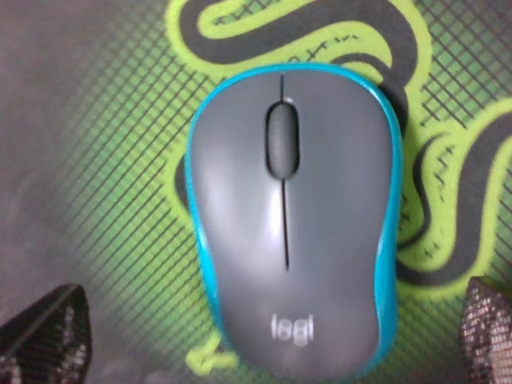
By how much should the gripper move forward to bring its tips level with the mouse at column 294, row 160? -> Roughly 1.5 cm.
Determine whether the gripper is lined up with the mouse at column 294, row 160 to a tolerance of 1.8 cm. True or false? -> False.
